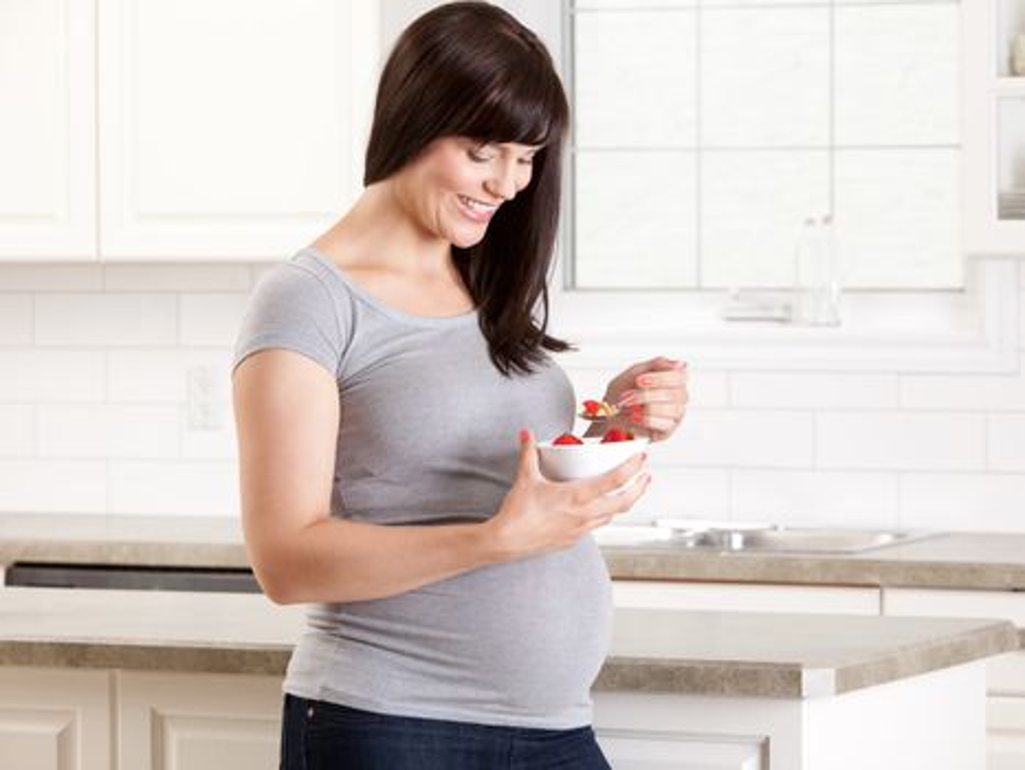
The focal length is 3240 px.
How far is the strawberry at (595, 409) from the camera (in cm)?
337.6
